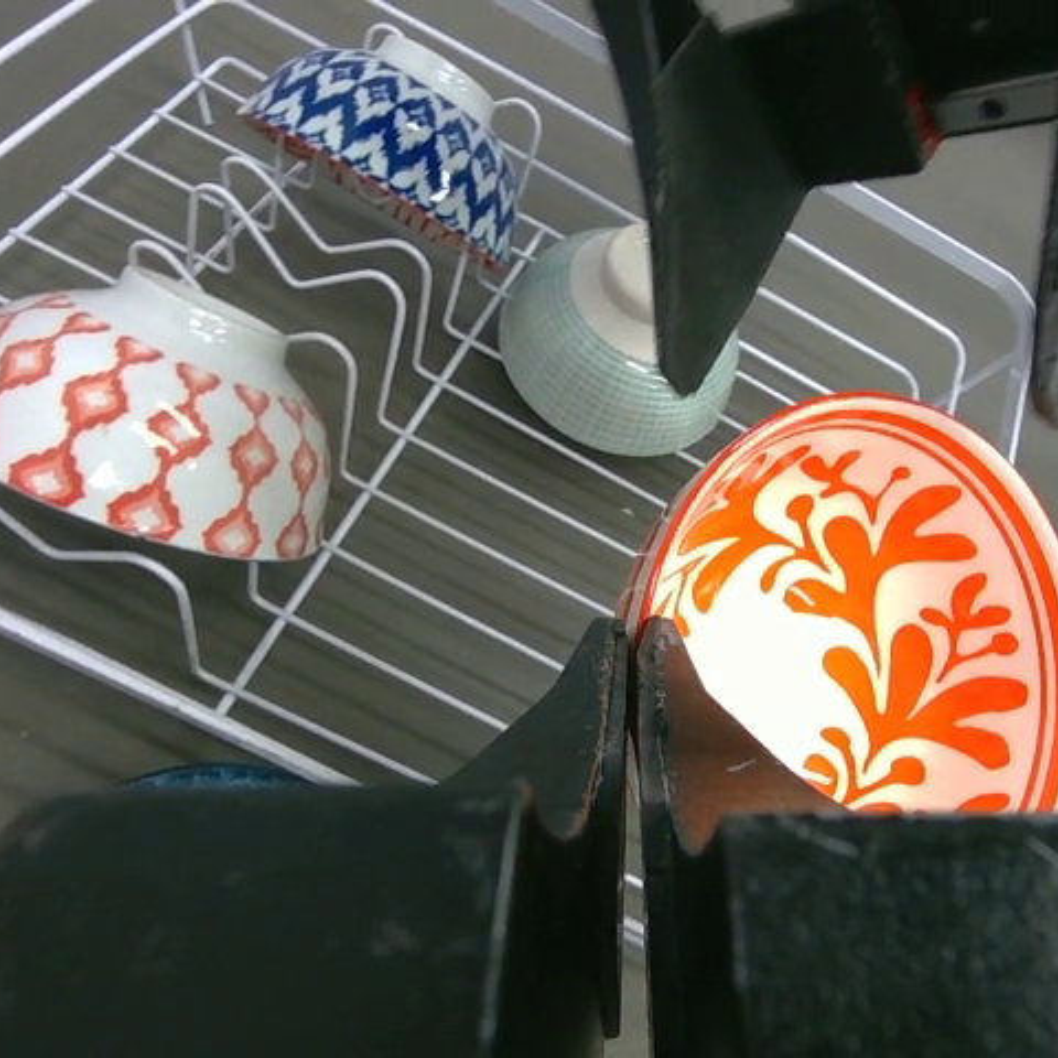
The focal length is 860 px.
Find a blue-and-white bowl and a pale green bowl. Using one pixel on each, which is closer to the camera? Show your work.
Blue-and-white bowl: pixel (386, 133), depth ≈ 29.8 cm
Pale green bowl: pixel (598, 364), depth ≈ 35.3 cm
Depths: 29.8 < 35.3
Closer: blue-and-white bowl
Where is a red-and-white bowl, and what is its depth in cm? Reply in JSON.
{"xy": [122, 417], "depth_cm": 21.9}
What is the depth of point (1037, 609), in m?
0.192
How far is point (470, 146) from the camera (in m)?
0.316
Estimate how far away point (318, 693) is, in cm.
31.6
